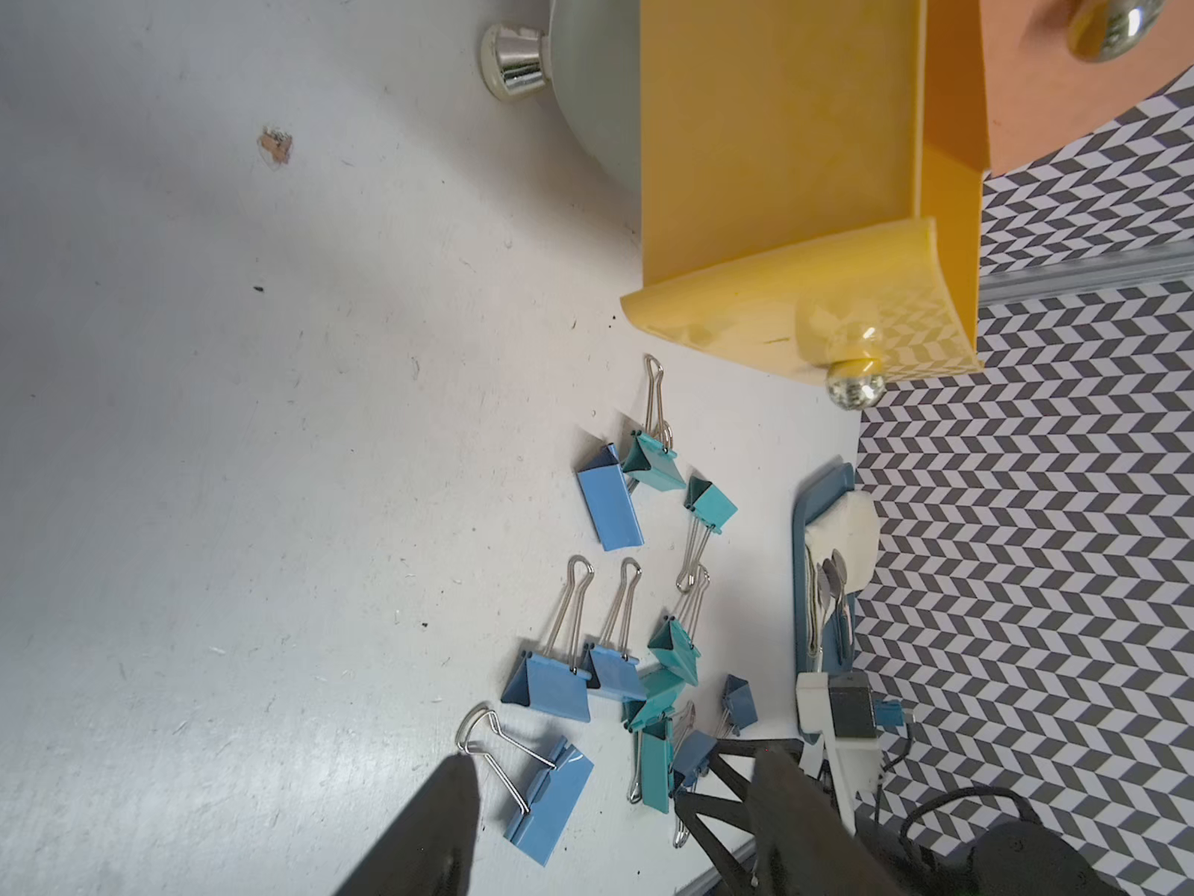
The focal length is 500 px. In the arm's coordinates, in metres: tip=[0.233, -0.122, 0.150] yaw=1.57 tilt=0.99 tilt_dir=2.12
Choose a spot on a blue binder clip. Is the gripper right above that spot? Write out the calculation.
Blue binder clip: at (545, 685)
Where the gripper would land: (294, 630)
Gap right in the image: about 0.114 m
Gap up in the image: about -0.051 m
Image right, in the arm's axes = (cos(yaw), sin(yaw)) = (cos(1.57), sin(1.57)) = (0.001, 1.000)
Image up, in the arm's axes = (-sin(yaw), cos(yaw)) = (-1.000, 0.001)
Move = gap right * image right + gap up * image up = 0.114 * (0.001, 1.000) + (-0.051) * (-1.000, 0.001) = (0.051, 0.114) m
New position = tip + move = (0.233, -0.122) + (0.051, 0.114) = (0.284, -0.008) m
Distance to move = sqrt(0.051^2 + 0.114^2) = 0.125 m
Lined up (within 0.02 m)? 0.125 >= 0.02, so no
